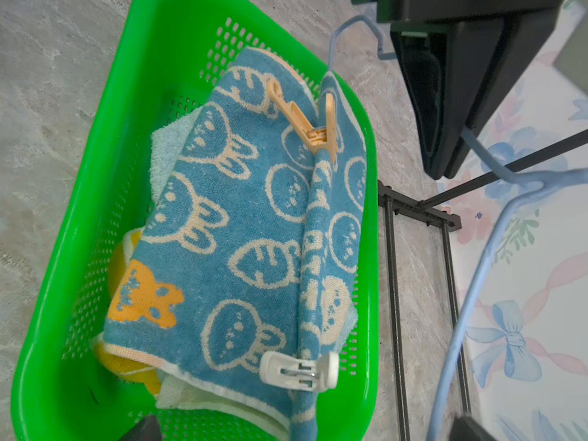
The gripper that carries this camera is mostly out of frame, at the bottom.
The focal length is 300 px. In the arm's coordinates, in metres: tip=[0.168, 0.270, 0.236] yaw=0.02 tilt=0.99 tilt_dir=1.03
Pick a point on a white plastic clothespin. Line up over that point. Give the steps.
White plastic clothespin: pixel (298, 370)
Spot straight below the gripper: (170, 396)
Gap right in the image ≈ 0.028 m
Gap up in the image ≈ 0.016 m
Image right, in the arm's axes = (cos(yaw), sin(yaw)) = (cos(0.02), sin(0.02)) = (1.000, 0.020)
Image up, in the arm's axes = (-sin(yaw), cos(yaw)) = (-0.020, 1.000)
Move = gap right × image right + gap up × image up = 0.028 × (1.000, 0.020) + 0.016 × (-0.020, 1.000) = (0.028, 0.017) m
Goal = tip + move = (0.168, 0.270) + (0.028, 0.017) = (0.196, 0.287) m
Length of the move = √(0.028² + 0.017²) = 0.033 m
Lined up to begin with (within 0.02 m)? 0.033 ≥ 0.02, so no
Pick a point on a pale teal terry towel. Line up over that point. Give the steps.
Pale teal terry towel: pixel (167, 142)
Spot straight below the gripper: (170, 396)
Gap right in the image ≈ -0.030 m
Gap up in the image ≈ 0.178 m
Image right, in the arm's axes = (cos(yaw), sin(yaw)) = (cos(0.02), sin(0.02)) = (1.000, 0.020)
Image up, in the arm's axes = (-sin(yaw), cos(yaw)) = (-0.020, 1.000)
Move = gap right × image right + gap up × image up = -0.030 × (1.000, 0.020) + 0.178 × (-0.020, 1.000) = (-0.034, 0.177) m
Goal = tip + move = (0.168, 0.270) + (-0.034, 0.177) = (0.134, 0.447) m
Length of the move = √((-0.034)² + 0.177²) = 0.180 m
Lined up to begin with (within 0.02 m)? 0.180 ≥ 0.02, so no
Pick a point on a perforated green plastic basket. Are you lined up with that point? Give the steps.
Perforated green plastic basket: pixel (39, 364)
Spot straight below the gripper: (170, 396)
Gap right in the image ≈ -0.074 m
Gap up in the image ≈ 0.018 m
Image right, in the arm's axes = (cos(yaw), sin(yaw)) = (cos(0.02), sin(0.02)) = (1.000, 0.020)
Image up, in the arm's axes = (-sin(yaw), cos(yaw)) = (-0.020, 1.000)
Move = gap right × image right + gap up × image up = -0.074 × (1.000, 0.020) + 0.018 × (-0.020, 1.000) = (-0.074, 0.017) m
Goal = tip + move = (0.168, 0.270) + (-0.074, 0.017) = (0.094, 0.287) m
Length of the move = √((-0.074)² + 0.017²) = 0.076 m
Lined up (within 0.02 m)? 0.076 ≥ 0.02, so no
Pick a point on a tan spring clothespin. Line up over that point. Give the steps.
Tan spring clothespin: pixel (309, 133)
Spot straight below the gripper: (170, 396)
Gap right in the image ≈ 0.043 m
Gap up in the image ≈ 0.168 m
Image right, in the arm's axes = (cos(yaw), sin(yaw)) = (cos(0.02), sin(0.02)) = (1.000, 0.020)
Image up, in the arm's axes = (-sin(yaw), cos(yaw)) = (-0.020, 1.000)
Move = gap right × image right + gap up × image up = 0.043 × (1.000, 0.020) + 0.168 × (-0.020, 1.000) = (0.040, 0.169) m
Goal = tip + move = (0.168, 0.270) + (0.040, 0.169) = (0.208, 0.439) m
Length of the move = √(0.040² + 0.169²) = 0.174 m
Lined up to begin with (within 0.02 m)? 0.174 ≥ 0.02, so no
